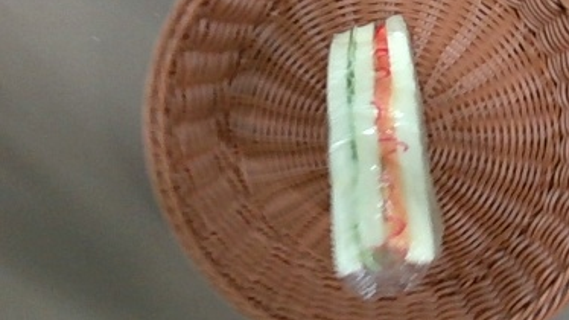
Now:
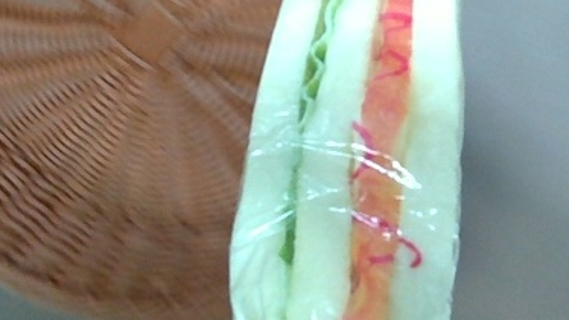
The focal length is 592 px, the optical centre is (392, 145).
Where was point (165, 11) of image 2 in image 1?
hidden
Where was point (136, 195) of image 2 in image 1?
hidden
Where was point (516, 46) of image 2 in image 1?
out of view
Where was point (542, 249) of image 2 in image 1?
out of view
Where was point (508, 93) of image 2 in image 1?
out of view
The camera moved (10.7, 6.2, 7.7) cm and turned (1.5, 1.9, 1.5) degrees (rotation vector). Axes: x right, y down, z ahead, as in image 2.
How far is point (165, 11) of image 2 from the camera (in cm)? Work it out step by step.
Same point in image 1: hidden, so can't triangulate
Depth by eye ≈ 30.5 cm
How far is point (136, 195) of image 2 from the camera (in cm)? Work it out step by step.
Same point in image 1: hidden, so can't triangulate
Depth by eye ≈ 33.1 cm
